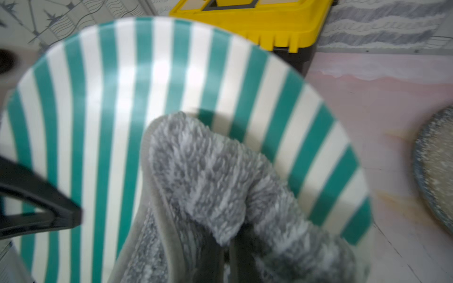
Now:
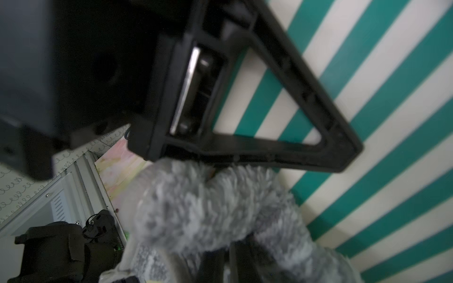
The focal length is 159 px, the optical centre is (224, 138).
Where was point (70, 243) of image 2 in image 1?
out of view
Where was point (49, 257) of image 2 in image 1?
out of view
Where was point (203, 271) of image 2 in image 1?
on the gripper
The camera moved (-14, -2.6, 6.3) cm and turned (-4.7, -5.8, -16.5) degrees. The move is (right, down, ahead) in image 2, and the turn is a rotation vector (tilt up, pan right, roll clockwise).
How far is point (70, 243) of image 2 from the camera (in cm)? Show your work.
In image 1: out of view, so can't triangulate
Depth by eye ≈ 23.4 cm
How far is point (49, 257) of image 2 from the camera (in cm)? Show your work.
In image 1: out of view, so can't triangulate
Depth by eye ≈ 21.1 cm
